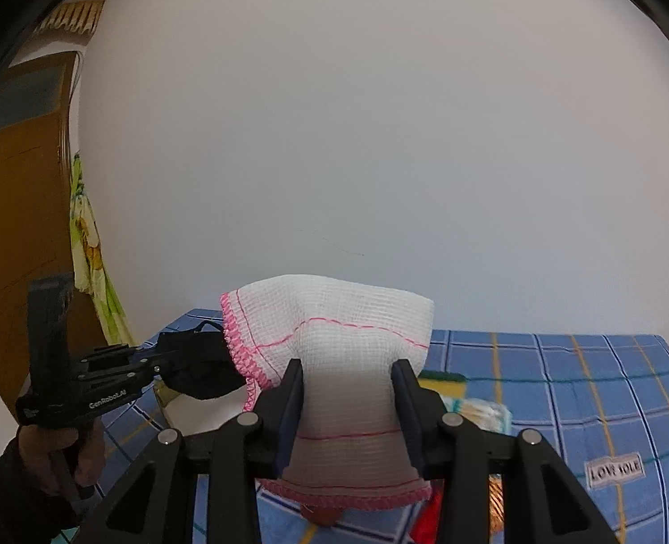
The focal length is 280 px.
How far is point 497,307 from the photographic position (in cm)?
40.1

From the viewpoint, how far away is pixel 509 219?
34.8cm

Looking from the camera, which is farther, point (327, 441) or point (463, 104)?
point (463, 104)

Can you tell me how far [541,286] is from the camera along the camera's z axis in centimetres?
35.6

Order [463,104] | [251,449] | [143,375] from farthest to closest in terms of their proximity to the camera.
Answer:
[463,104]
[143,375]
[251,449]

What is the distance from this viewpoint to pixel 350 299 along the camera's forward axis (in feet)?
0.390

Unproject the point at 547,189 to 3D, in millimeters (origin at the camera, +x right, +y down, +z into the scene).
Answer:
(314, -132, 303)

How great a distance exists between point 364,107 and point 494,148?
0.202m

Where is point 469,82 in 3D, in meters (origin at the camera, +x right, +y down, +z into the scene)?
(0.188, -0.279, 0.288)

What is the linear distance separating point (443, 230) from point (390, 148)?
0.151m

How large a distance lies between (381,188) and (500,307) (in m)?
0.280

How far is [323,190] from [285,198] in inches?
3.10

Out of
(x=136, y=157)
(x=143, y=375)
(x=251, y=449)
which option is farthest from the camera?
(x=136, y=157)

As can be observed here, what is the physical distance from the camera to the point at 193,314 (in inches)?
24.73

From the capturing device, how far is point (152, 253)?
2.378 feet

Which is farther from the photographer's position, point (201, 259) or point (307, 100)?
point (201, 259)

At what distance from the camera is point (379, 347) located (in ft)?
0.351

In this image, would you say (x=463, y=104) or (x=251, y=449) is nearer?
(x=251, y=449)

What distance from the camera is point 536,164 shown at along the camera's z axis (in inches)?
11.72

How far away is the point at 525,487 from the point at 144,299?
1.127 m

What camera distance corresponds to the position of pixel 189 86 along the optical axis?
17.71 inches

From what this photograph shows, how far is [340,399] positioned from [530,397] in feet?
1.041

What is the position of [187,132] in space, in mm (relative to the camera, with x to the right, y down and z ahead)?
(-336, -325, 503)
